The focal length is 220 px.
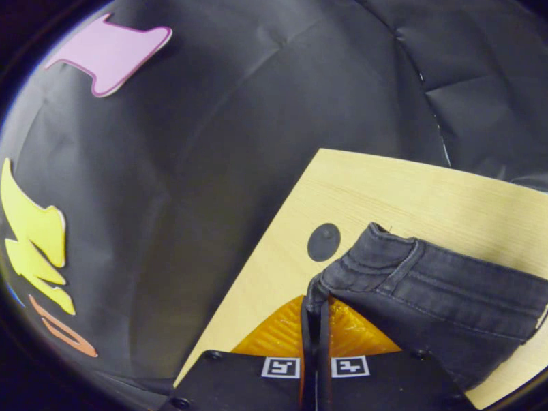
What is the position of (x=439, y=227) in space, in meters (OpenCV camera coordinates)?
(0.143, 0.022, 0.150)

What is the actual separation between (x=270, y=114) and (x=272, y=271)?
0.299 metres

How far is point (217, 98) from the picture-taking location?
0.327 meters

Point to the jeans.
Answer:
[441,297]

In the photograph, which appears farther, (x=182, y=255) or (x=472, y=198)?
(x=182, y=255)

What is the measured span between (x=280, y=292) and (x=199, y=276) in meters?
0.187

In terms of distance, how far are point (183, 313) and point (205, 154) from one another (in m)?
0.372

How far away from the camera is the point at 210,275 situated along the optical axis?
1.303 ft

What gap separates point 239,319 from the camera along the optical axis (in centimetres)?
33.3

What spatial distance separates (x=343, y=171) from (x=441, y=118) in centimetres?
48.8

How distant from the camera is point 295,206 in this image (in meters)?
0.357

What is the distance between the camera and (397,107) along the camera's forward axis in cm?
41.7

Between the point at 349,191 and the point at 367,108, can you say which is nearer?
the point at 349,191

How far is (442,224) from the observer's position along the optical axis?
0.149 metres

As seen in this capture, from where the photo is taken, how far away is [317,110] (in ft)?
1.256

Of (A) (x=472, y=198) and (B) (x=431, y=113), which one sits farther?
(B) (x=431, y=113)

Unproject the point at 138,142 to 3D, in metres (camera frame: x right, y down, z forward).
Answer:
(-0.223, -0.111, 0.290)

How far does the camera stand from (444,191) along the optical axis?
159mm
